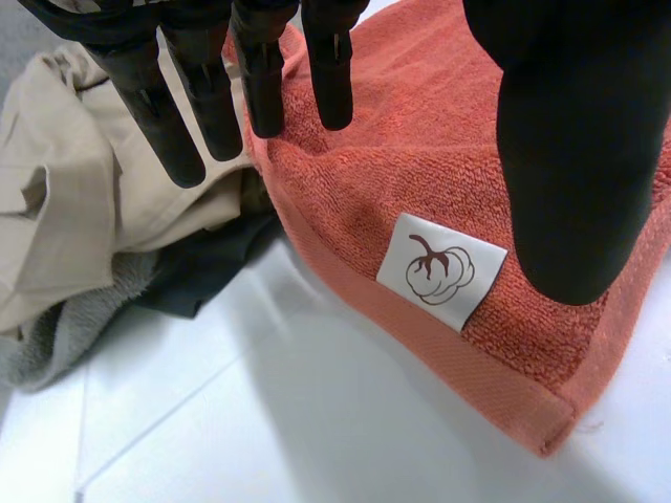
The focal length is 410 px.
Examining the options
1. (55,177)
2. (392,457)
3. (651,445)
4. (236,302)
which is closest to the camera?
(651,445)

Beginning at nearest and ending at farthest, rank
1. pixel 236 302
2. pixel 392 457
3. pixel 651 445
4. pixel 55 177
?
pixel 651 445, pixel 392 457, pixel 55 177, pixel 236 302

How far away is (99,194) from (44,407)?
0.14 m

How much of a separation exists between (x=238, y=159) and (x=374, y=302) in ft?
0.35

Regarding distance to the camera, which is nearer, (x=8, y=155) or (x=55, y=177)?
(x=55, y=177)

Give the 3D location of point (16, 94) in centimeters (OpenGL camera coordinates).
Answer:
(-23.1, 11.6, -29.5)

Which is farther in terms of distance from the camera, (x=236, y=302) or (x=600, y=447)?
(x=236, y=302)

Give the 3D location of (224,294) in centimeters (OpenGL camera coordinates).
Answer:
(-6.3, -2.3, -23.3)

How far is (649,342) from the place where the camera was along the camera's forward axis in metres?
0.13

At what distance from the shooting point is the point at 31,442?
0.23m

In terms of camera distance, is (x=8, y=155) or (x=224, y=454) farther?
(x=8, y=155)

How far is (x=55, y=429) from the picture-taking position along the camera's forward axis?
229mm

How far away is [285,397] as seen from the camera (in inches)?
7.05

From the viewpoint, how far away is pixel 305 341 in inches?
7.59

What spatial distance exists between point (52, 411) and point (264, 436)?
151 mm

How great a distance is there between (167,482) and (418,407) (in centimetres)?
11.6

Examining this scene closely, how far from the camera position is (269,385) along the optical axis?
18.6 cm

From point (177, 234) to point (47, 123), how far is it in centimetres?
13.0

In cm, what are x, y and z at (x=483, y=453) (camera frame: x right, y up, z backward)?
(4.9, -6.6, -13.5)

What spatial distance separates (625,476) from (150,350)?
22.4 cm

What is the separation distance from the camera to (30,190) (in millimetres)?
202

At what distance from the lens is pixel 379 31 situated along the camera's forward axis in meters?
0.30

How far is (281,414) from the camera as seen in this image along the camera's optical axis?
0.574ft
